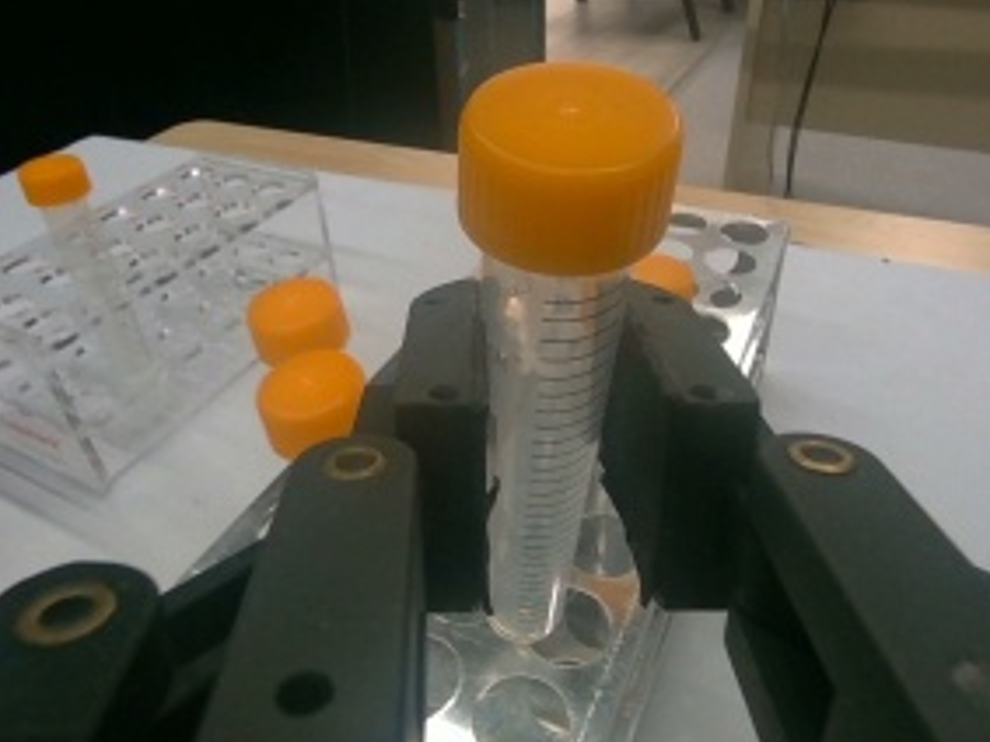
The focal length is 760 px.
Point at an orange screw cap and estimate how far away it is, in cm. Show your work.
Pixel: (295, 309)
Edges: (248, 329), (340, 307)
Apparent size = sqrt((340 - 248)**2 + (329 - 307)**2) = 95 px
Real size ~ 2.0 cm
Distance = focal length * real size / apparent size = 760 * 2.0 / 95 = 16.0 cm
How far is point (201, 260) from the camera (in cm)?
31.2
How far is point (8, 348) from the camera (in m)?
0.27
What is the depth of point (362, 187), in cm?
52.1
